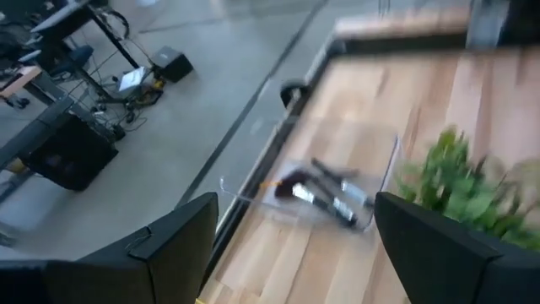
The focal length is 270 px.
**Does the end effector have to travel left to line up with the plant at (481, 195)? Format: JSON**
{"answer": false}

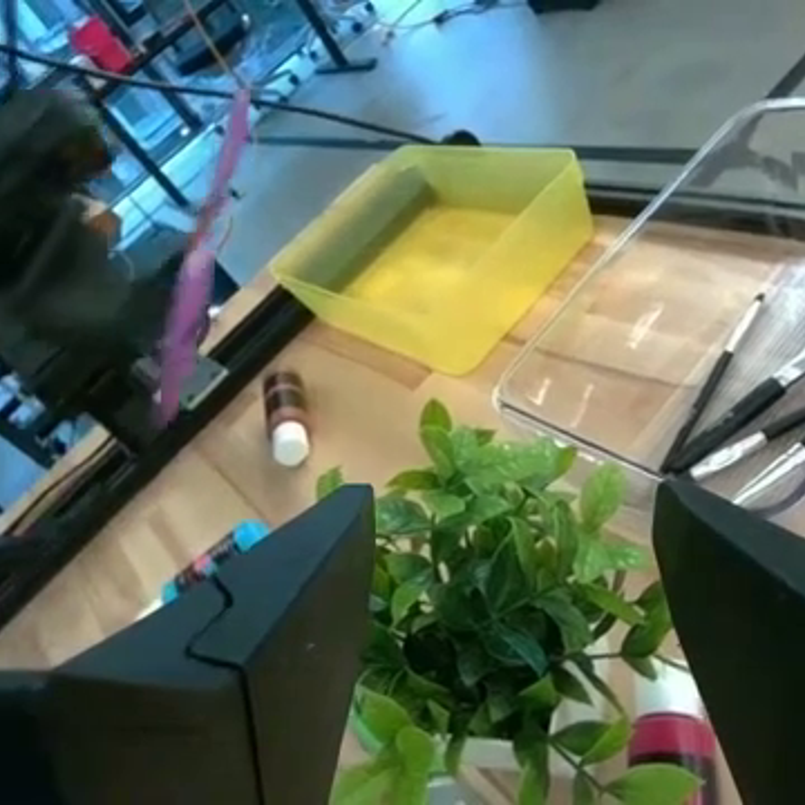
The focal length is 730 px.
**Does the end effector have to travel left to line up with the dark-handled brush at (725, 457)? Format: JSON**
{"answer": false}

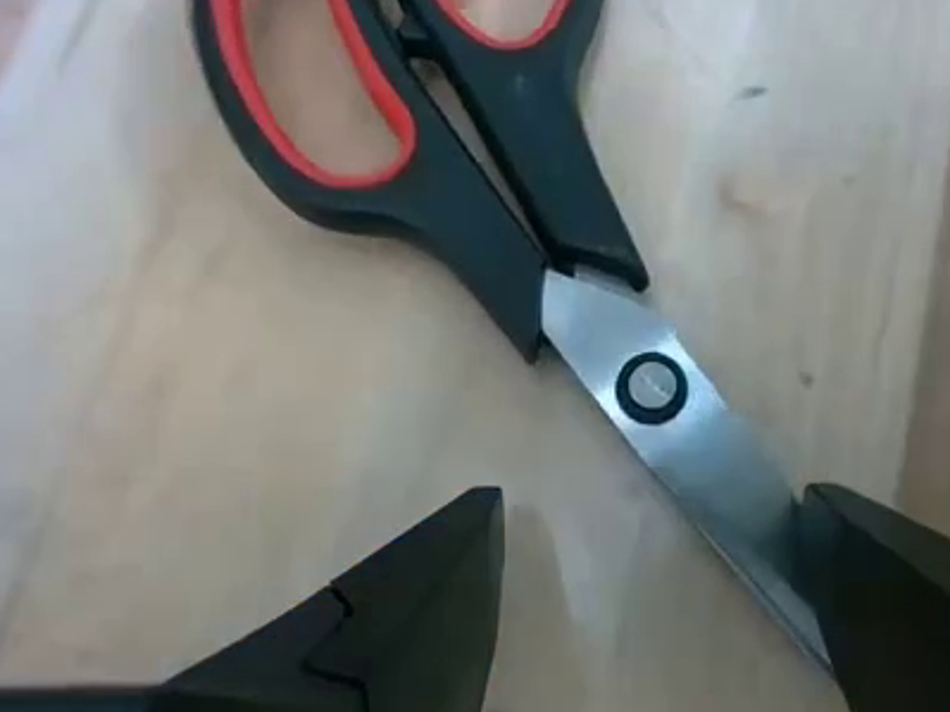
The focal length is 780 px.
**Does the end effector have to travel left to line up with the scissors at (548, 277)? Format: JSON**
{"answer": true}

